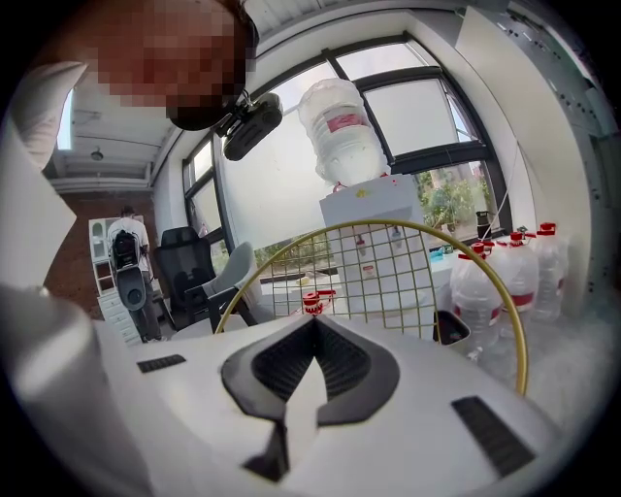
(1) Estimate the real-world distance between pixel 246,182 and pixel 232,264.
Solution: 106.7 centimeters.
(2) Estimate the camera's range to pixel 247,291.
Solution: 47.4 centimeters.
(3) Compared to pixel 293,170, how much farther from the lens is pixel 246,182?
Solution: 22.1 centimeters.
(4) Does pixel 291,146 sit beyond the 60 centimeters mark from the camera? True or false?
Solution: True.
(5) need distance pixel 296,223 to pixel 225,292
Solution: 93.0 centimeters.
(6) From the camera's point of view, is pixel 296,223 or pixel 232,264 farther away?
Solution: Pixel 296,223.
